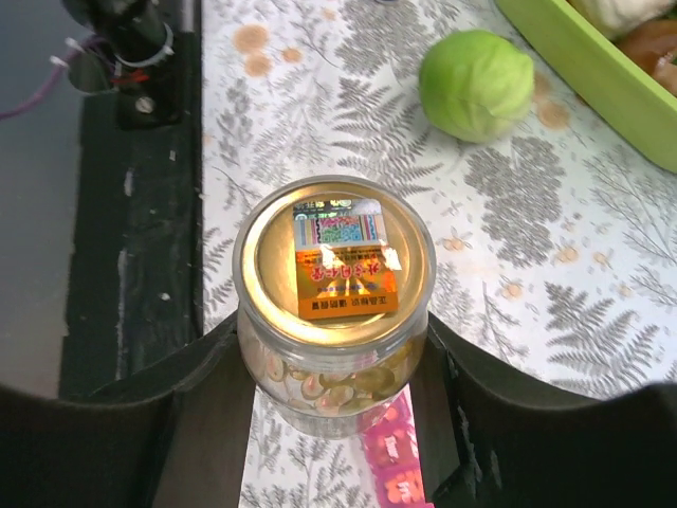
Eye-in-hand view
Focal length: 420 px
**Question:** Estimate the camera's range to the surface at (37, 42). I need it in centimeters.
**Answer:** roughly 49.3 cm

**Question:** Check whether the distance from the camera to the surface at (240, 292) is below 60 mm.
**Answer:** nope

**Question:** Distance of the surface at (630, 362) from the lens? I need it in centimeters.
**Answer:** roughly 32.4 cm

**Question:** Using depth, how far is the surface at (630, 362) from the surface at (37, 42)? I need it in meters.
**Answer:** roughly 0.703 m

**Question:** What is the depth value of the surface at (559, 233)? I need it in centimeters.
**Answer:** roughly 36.2 cm

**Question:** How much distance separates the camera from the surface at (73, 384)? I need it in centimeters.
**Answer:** roughly 35.8 cm

